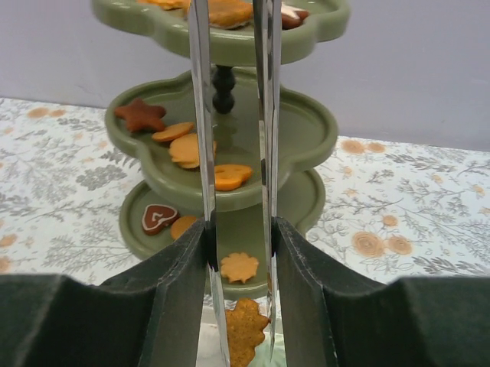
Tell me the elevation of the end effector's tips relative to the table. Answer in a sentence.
The tips are 20.2 centimeters up.
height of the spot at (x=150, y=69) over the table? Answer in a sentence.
Its height is 9.0 centimeters.
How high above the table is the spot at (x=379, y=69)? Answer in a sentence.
Its height is 11.9 centimeters.
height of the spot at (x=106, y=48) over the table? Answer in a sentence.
Its height is 12.2 centimeters.
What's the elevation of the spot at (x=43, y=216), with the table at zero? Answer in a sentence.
It's 0.0 centimeters up.
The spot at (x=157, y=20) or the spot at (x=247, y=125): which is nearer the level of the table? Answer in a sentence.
It's the spot at (x=247, y=125).
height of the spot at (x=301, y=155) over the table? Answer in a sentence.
Its height is 14.1 centimeters.
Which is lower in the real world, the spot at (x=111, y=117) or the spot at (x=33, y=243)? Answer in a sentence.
The spot at (x=33, y=243) is lower.
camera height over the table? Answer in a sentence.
It's 32.2 centimeters up.
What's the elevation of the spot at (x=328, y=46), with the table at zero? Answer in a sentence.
Its height is 14.9 centimeters.
